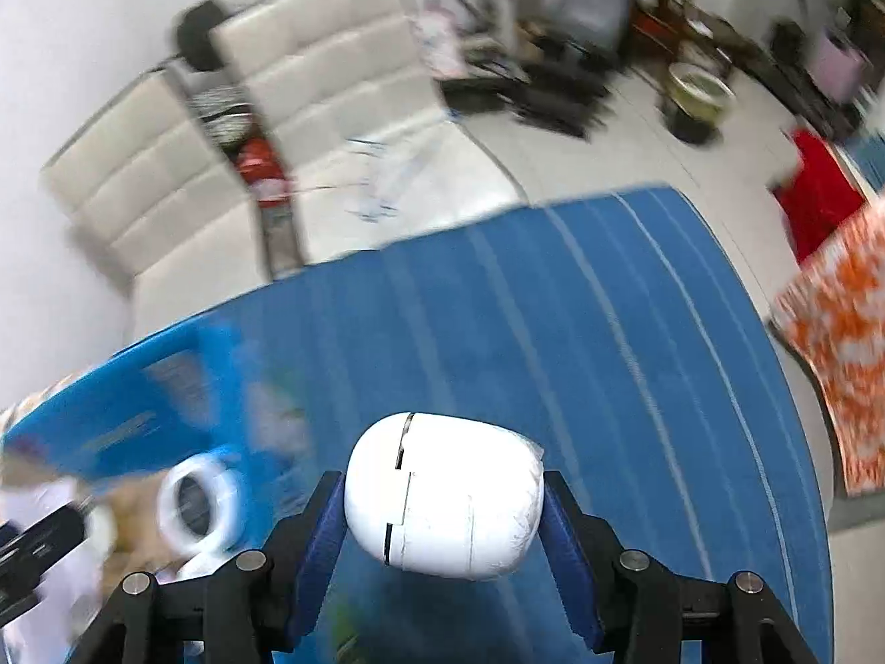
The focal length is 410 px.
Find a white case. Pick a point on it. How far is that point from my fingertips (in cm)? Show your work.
Where the fingertips would meet: at (442, 488), depth ≈ 12.9 cm
White case: at (444, 495), depth ≈ 9.0 cm
Ahead = object depth - fingertip depth = 9.0 - 12.9 = -3.9 cm
Right of the fingertips ≈ 0.0 cm
Down from the fingertips ≈ -1.0 cm
Distance = √(ahead² + right² + down²) = √((-3.9)² + 0.0² + (-1.0)²) = 4.0 cm
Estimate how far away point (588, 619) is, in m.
0.065
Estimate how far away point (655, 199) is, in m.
0.290
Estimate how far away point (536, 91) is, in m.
1.179
